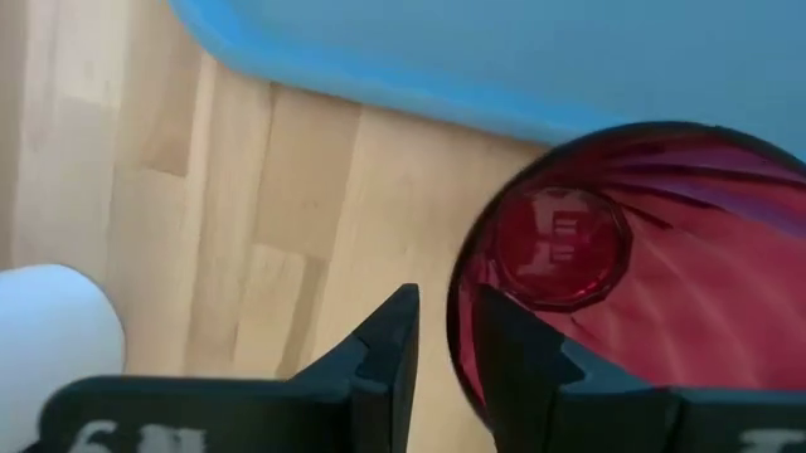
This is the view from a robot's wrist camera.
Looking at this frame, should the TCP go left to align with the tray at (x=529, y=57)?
no
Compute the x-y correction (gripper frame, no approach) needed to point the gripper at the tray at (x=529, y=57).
1.8 inches right / 2.6 inches up
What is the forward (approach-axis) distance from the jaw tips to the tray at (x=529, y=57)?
4.3 inches
